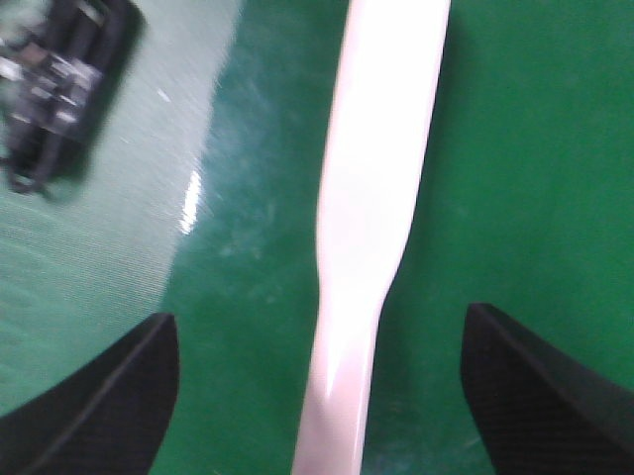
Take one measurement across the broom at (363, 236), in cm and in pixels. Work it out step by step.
Real span ≈ 3.7 cm
Edges: (316, 228), (405, 243)
Apparent span = √((405 − 316)² + (243 − 228)²) = 90 px
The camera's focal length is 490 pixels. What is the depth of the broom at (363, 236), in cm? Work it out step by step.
Depth = focal length × real span ÷ apparent span = 490 × 3.7 ÷ 90 = 20.1 cm
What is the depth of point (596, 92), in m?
0.254
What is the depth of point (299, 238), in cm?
25.0
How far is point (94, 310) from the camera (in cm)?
24.7
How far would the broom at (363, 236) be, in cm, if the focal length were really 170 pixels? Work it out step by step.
Depth = focal length × real span ÷ apparent span = 170 × 3.7 ÷ 90 = 7.0 cm
